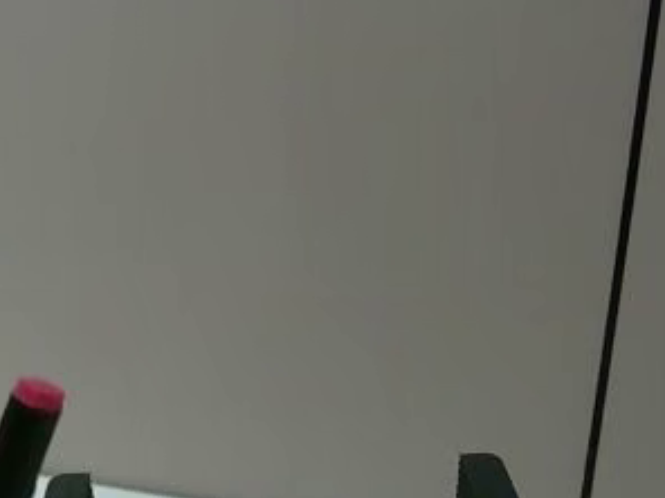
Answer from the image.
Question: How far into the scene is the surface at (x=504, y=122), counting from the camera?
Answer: 35.5 cm, roughly.

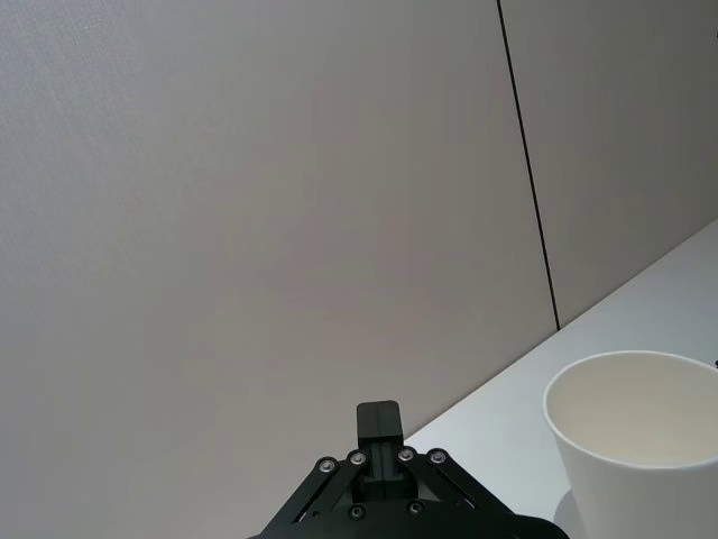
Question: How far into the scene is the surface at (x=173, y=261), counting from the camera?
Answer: 29.0 cm, roughly.

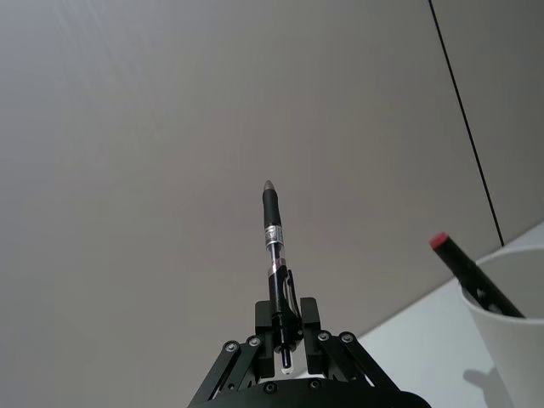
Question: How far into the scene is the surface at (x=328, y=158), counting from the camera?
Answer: 38.1 cm, roughly.

